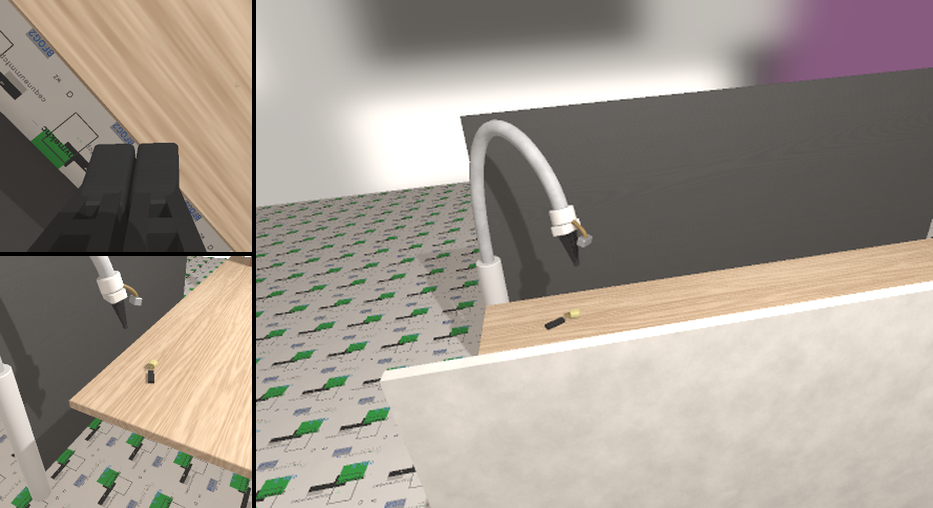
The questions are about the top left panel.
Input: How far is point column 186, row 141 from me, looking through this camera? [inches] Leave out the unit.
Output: 7.4
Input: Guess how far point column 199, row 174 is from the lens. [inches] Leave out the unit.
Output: 7.6
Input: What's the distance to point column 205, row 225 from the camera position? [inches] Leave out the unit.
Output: 37.8
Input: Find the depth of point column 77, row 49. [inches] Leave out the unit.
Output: 7.0
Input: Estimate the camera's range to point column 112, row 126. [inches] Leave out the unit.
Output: 34.9
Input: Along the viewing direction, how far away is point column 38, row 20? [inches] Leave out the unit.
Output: 6.8
